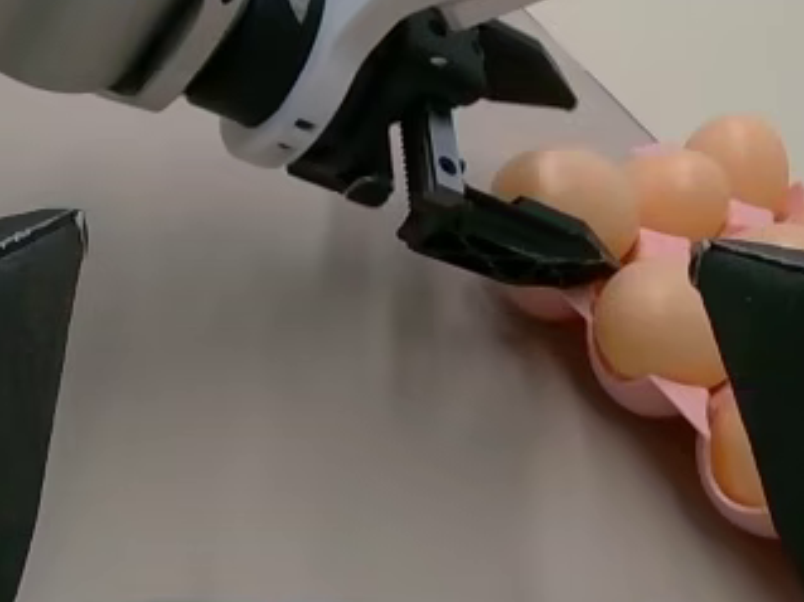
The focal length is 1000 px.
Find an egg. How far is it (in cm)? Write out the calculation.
Position in the image: (648, 323)
Endpoints: (630, 266), (666, 376)
Size in the image = √((666 − 630)² + (376 − 266)²) = 116 px
Actual size ≈ 3.3 cm
Depth = focal length × actual size / size in the image = 1000 × 3.3 / 116 = 28.4 cm
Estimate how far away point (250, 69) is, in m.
0.253
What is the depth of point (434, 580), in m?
0.248
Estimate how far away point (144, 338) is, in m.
0.289
